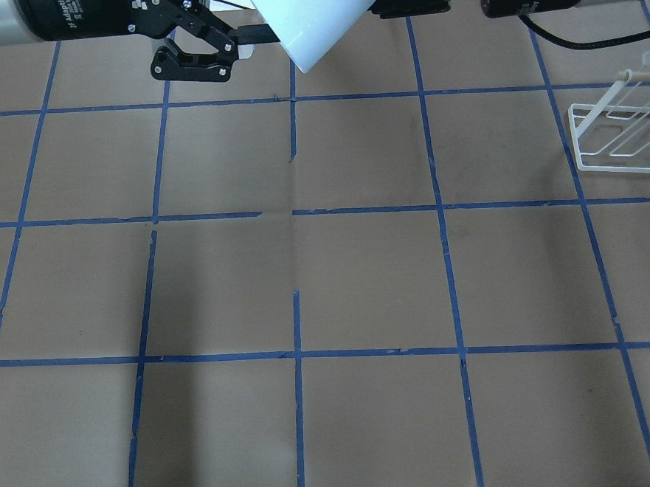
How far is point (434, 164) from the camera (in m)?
0.91
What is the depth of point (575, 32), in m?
1.00
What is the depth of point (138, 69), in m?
1.03
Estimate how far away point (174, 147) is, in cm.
94.9
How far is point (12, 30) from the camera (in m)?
0.34
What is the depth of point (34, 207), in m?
0.91
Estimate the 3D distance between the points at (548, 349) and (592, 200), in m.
0.28
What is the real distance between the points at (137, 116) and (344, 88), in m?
0.40
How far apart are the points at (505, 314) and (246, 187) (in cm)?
46.8
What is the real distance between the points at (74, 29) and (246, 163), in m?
0.59
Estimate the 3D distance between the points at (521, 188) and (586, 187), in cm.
10.8
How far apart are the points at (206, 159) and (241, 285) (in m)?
0.25
